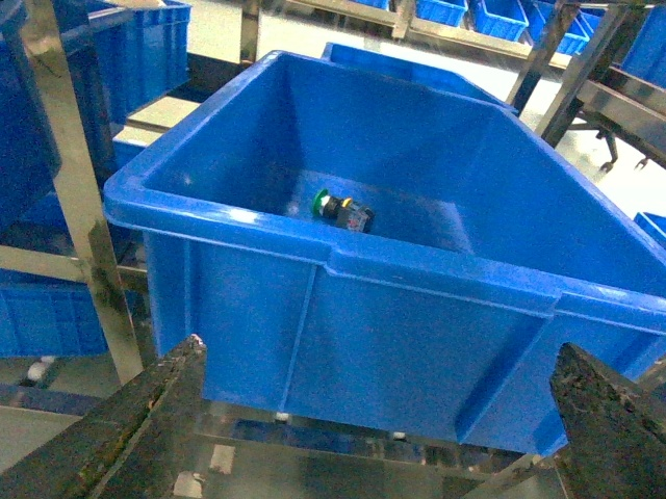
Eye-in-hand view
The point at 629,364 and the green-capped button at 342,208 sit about 35 cm from each other.
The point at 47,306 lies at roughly 70 cm from the camera.
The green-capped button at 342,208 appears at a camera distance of 53 cm.
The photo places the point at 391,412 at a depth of 30 cm.
